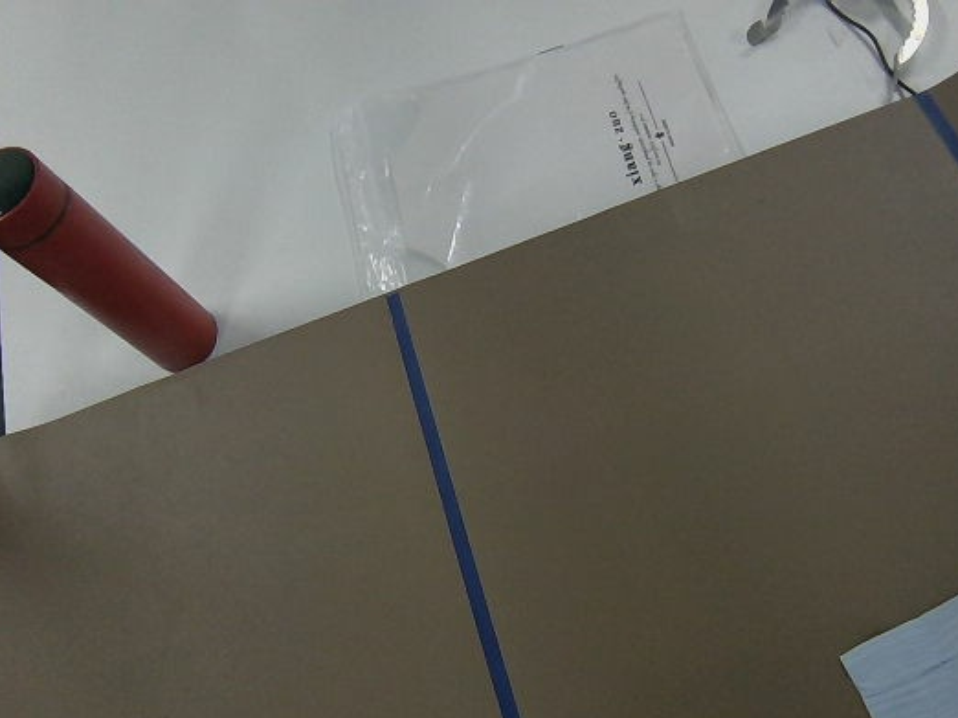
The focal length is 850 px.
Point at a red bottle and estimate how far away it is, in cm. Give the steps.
Position in the image: (85, 258)
Edge pixels: (64, 295), (113, 226)
Apparent span = sqrt((113 - 64)**2 + (295 - 226)**2) = 85 px
Actual span ~ 6.0 cm
Distance from the camera = focal length * actual span / apparent span = 850 * 6.0 / 85 = 60.0 cm
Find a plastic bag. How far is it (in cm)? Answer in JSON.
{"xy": [527, 149], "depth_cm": 74.6}
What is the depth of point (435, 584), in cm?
52.1
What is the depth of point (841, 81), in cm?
71.8
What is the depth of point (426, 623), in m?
0.514
